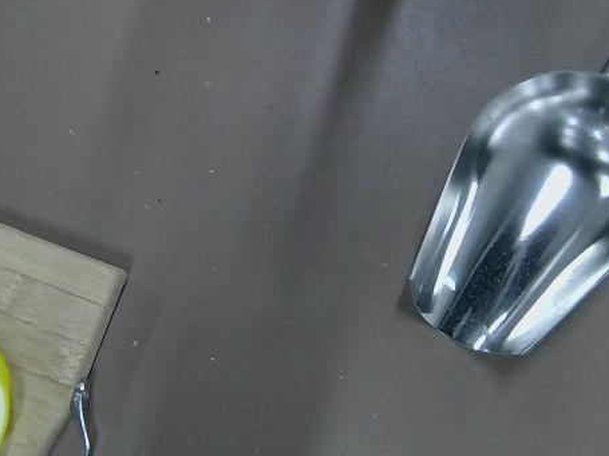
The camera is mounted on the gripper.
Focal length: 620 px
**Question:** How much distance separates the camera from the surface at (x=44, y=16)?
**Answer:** About 366 mm from the camera.

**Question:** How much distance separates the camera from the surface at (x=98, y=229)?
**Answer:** About 347 mm from the camera.

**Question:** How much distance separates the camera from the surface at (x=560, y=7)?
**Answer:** About 355 mm from the camera.

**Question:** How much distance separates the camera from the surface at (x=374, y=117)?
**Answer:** About 350 mm from the camera.

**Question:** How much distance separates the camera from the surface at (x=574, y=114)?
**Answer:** About 305 mm from the camera.

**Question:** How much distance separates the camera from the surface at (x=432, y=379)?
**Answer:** About 330 mm from the camera.

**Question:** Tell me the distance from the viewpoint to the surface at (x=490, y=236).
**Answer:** Around 314 mm.

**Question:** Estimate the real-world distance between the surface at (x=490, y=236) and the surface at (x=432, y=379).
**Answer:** 82 mm

